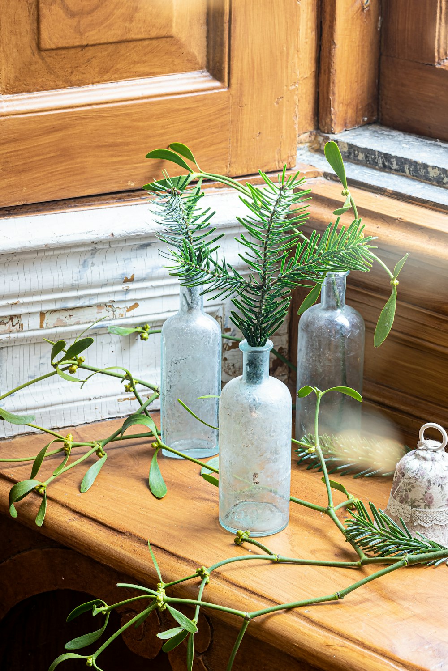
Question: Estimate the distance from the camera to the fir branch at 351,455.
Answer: ~117 cm

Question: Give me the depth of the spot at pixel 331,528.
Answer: ~109 cm

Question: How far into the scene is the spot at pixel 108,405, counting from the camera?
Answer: ~126 cm

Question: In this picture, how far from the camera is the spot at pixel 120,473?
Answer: ~117 cm

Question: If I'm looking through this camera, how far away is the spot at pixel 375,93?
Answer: ~139 cm

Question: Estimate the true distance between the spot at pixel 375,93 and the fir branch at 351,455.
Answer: ~44 cm

